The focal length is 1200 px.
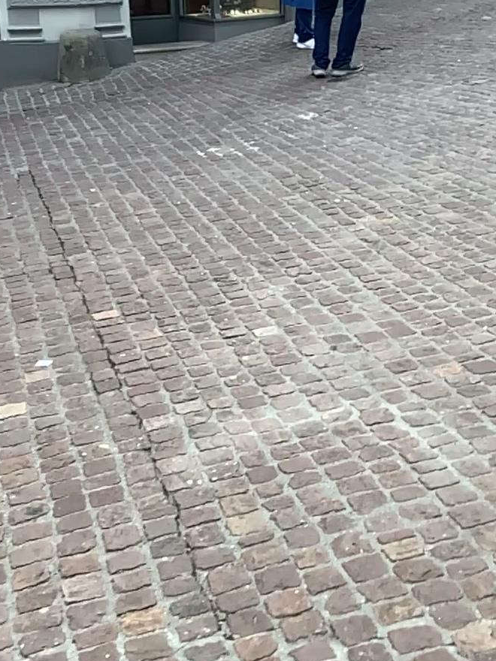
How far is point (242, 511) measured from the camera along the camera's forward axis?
10.0 ft

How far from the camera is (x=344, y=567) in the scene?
8.96ft

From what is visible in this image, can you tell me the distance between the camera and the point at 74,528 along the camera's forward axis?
10.1ft

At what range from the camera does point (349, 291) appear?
4.56m

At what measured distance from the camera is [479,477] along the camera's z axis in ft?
10.0

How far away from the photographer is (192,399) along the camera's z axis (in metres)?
3.78

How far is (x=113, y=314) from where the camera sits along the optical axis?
15.3 feet

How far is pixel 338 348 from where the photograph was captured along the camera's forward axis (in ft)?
13.2

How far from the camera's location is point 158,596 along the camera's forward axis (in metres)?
2.73
